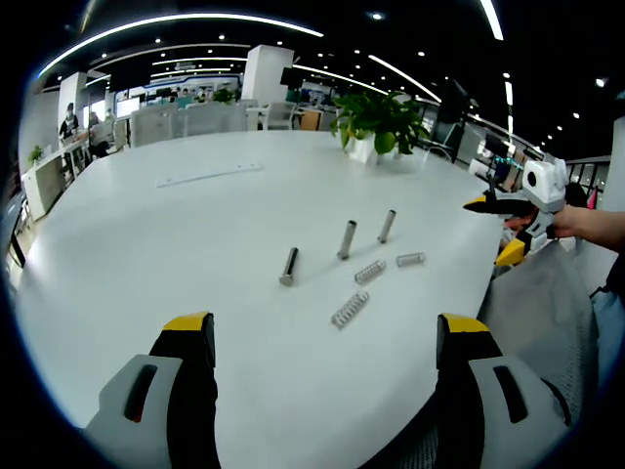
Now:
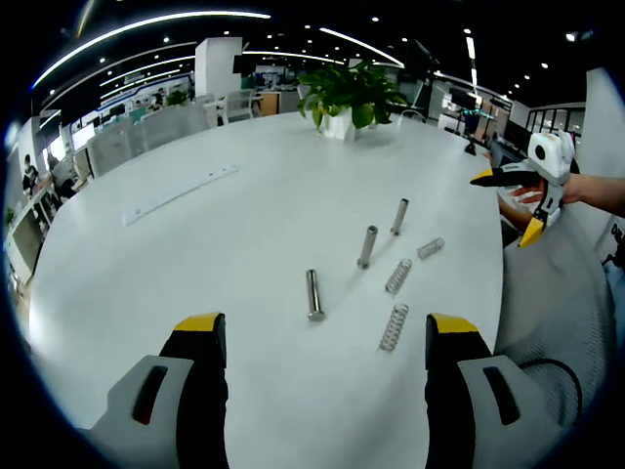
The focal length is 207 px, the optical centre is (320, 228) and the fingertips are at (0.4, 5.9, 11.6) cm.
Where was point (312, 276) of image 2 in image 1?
[295, 252]
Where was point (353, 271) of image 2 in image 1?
[332, 259]
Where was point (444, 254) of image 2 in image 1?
[424, 268]
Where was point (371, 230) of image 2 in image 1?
[351, 223]
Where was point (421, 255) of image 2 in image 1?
[399, 262]
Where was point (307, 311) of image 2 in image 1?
[280, 274]
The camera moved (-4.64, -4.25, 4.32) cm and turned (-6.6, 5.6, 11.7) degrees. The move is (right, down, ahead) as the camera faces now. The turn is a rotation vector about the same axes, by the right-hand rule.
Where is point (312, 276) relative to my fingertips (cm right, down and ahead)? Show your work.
Same point in image 1: (295, 252)
Lens distortion: small
Corrected for the turn = (295, 252) rotated by (6.6, -5.6, -11.7) degrees = (278, 235)
Disparity in y = 235 - 276 = -41 px
Pixels from centre = 235 - 228 = 7 px
Depth = (focal length * move down - pixels from centre * move ahead) / disparity = (207 * (-4.25) - 7 * 4.32) / (-41) = (-879.75 - 30.24) / (-41) = -909.99 / (-41) = 22.2 cm
Right of the camera = (x - centre x) * depth / focal length = (312 - 320) * 22.2 / 207 = -0.9 cm
Down from the camera = (y - centre y) * depth / focal length = (276 - 228) * 22.2 / 207 = 5.1 cm
From the fingertips = (right, down, depth) - fingertips = (-0.9, 5.1, 22.2) - (0.4, 5.9, 11.6) = (-1.3, -0.8, 10.6) cm
If I closed now, would that point be between the fingertips? no
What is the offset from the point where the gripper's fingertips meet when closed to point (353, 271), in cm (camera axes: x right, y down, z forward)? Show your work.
Same point in image 1: (332, 259)
Lens distortion: small
Corrected for the turn = (332, 259) rotated by (6.6, -5.6, -11.7) degrees = (315, 234)
Disparity in x = 315 - 353 = -38 px
Pixels from centre = 315 - 320 = -5 px
Depth = (focal length * move right - pixels from centre * move ahead) / disparity = (207 * (-4.64) - (-5) * 4.32) / (-38) = (-960.48 - (-21.6)) / (-38) = -938.88 / (-38) = 24.7 cm
Right of the camera = (x - centre x) * depth / focal length = (353 - 320) * 24.7 / 207 = 3.9 cm
Down from the camera = (y - centre y) * depth / focal length = (271 - 228) * 24.7 / 207 = 5.1 cm
From the fingertips = (right, down, depth) - fingertips = (3.9, 5.1, 24.7) - (0.4, 5.9, 11.6) = (3.5, -0.8, 13.1) cm
If I closed now, would that point be between the fingertips? no
